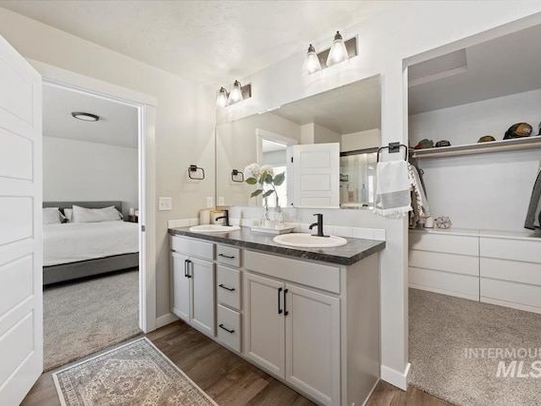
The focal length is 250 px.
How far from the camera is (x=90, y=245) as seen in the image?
3678mm

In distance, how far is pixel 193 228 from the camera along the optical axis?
236 cm

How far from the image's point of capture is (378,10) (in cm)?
160

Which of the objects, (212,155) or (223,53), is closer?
(223,53)

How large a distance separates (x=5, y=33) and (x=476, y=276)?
4470 mm

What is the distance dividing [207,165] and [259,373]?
197cm

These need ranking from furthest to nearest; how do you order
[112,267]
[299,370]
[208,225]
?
1. [112,267]
2. [208,225]
3. [299,370]

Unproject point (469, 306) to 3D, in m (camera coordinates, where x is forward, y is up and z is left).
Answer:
(2.61, -1.09, -2.09)

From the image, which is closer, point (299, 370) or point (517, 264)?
point (299, 370)

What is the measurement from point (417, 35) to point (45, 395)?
3.08 metres

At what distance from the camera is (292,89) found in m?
2.09

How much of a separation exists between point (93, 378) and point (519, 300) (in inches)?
147

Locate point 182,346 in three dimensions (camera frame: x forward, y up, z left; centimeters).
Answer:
(204, -114, 70)

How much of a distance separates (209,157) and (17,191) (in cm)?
158

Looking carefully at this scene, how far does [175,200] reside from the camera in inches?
98.5

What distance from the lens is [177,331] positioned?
2.29 metres

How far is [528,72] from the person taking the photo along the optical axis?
2.32 meters

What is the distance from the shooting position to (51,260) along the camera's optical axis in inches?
133

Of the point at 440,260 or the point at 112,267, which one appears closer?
the point at 440,260

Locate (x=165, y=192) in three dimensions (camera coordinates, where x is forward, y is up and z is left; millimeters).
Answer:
(2426, 99, 982)

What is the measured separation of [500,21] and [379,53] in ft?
1.94

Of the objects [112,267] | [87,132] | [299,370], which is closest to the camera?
[299,370]

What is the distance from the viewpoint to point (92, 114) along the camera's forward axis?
12.8 ft
